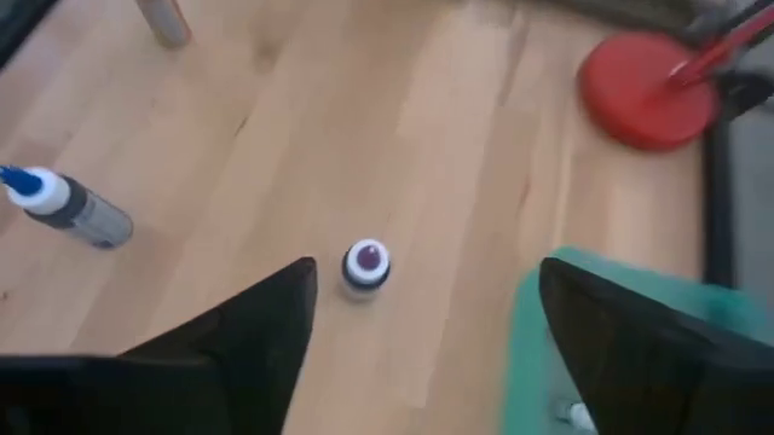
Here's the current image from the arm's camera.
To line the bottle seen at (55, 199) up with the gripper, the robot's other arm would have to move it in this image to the right.
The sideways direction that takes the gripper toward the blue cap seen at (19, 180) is left.
